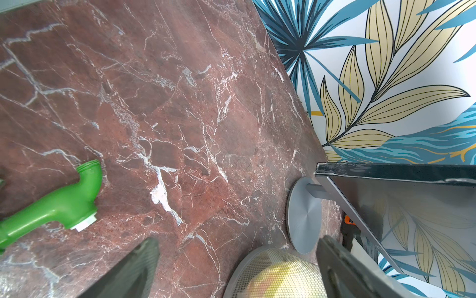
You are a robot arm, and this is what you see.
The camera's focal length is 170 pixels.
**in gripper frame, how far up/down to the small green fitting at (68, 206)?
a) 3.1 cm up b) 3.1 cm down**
b

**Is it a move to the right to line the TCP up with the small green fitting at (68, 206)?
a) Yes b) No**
b

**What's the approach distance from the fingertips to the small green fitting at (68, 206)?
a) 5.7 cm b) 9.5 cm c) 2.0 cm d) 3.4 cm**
a

